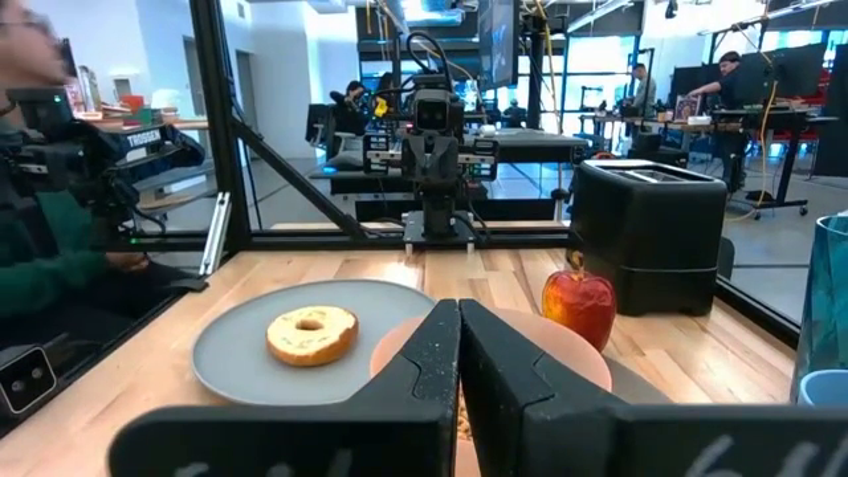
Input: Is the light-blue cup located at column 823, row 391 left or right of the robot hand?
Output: I'm going with right.
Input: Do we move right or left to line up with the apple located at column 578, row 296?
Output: right
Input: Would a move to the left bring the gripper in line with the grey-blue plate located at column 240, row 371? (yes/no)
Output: yes
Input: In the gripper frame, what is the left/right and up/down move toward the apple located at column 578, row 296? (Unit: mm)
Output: The alignment correction needed for the apple located at column 578, row 296 in the gripper's own frame is 137 millimeters to the right and 136 millimeters down.
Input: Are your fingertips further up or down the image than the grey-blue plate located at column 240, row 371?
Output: The fingertips are further up in the image.
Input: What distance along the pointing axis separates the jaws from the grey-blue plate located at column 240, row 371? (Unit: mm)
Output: Roughly 244 millimeters.
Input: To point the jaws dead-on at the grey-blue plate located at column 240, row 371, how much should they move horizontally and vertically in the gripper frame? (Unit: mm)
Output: You'd move 184 millimeters to the left and 206 millimeters down.
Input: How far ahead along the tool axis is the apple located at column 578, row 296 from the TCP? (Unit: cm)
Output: 26.6 centimeters from the fingertips.
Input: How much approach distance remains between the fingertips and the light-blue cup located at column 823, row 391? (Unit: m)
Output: 0.106 meters along the approach axis.
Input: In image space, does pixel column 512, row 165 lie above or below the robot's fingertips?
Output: Pixel column 512, row 165 appears above the robot's fingertips in the picture.
